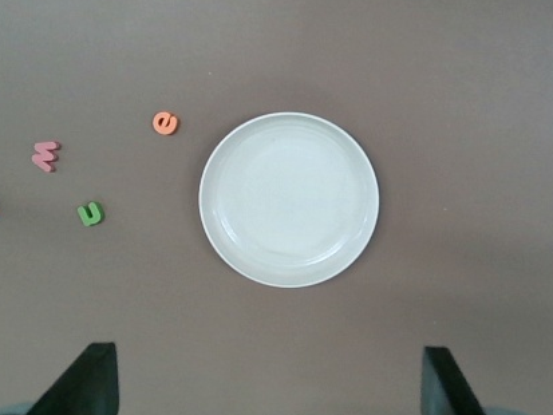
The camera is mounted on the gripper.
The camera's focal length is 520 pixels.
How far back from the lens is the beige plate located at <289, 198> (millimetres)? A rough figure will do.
593
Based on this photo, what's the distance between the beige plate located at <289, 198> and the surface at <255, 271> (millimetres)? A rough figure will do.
93
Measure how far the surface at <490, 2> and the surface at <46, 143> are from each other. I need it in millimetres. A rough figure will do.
522
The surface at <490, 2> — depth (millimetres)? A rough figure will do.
533
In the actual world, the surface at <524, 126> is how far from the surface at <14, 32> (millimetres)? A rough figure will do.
582
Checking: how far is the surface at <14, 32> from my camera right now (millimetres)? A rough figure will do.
583
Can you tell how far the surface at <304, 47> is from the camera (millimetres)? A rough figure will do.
560
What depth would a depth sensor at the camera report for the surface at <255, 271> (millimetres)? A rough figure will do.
609
